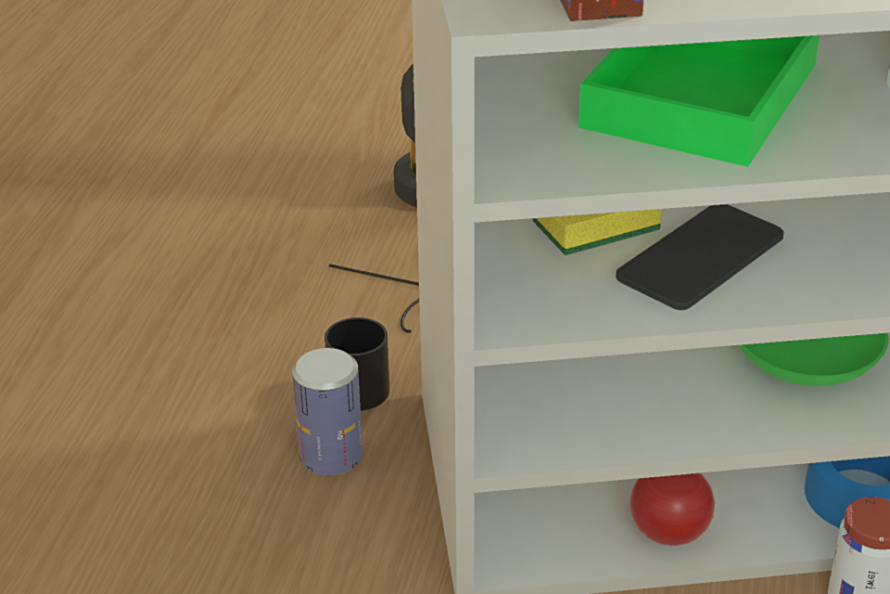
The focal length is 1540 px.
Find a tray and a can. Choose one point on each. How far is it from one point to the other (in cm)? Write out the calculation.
Tray: pixel (702, 84), depth ≈ 133.0 cm
Can: pixel (327, 411), depth ≈ 153.2 cm
Difference across the image ≈ 45.1 cm
Depth difference = 153.2 - 133.0 = 20.2 cm
Total distance = √(difference across the image² + depth difference²) = √(45.1² + 20.2²) = 49.4 cm
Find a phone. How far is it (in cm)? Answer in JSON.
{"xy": [699, 255], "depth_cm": 136.0}
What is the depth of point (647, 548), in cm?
147.4
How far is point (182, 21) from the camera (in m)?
2.464
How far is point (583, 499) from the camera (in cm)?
153.1
